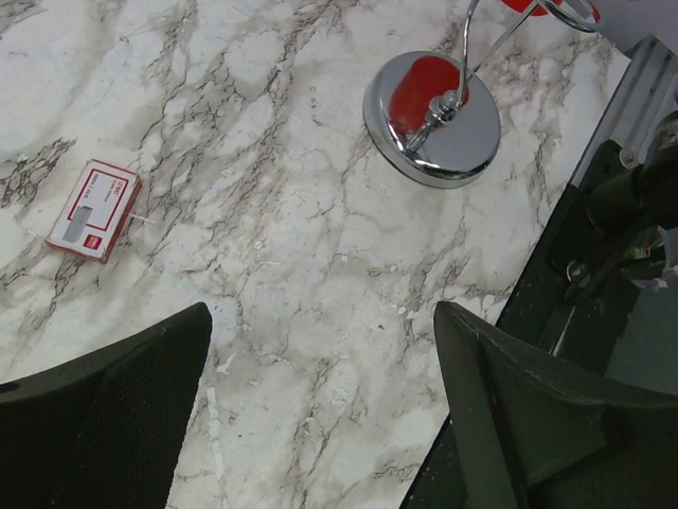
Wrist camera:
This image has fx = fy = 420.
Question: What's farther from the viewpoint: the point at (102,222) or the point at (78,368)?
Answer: The point at (102,222).

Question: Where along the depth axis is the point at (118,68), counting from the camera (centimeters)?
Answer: About 34.3 centimetres.

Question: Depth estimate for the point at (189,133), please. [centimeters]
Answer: About 34.7 centimetres.

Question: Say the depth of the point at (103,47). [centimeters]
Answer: About 34.4 centimetres.

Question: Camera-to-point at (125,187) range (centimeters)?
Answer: About 30.7 centimetres.

